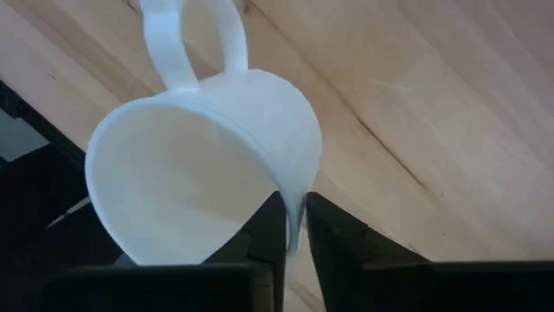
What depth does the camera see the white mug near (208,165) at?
14.0 cm

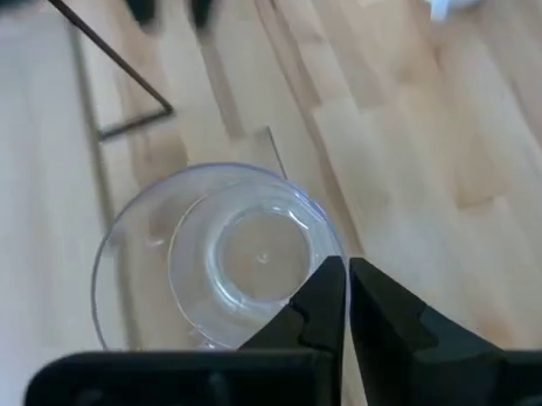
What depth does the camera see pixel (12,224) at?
42.5 cm

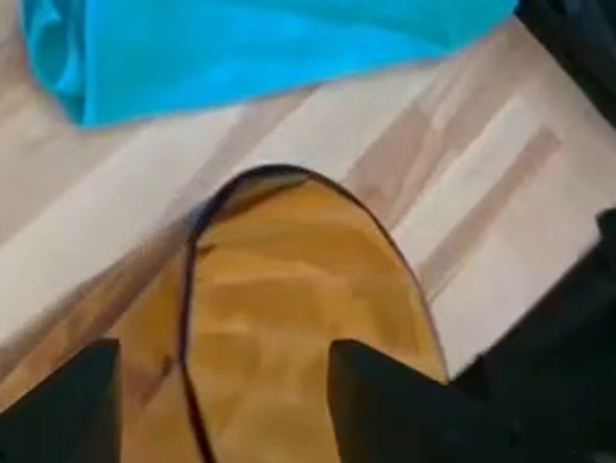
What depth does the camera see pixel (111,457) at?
8.7 cm

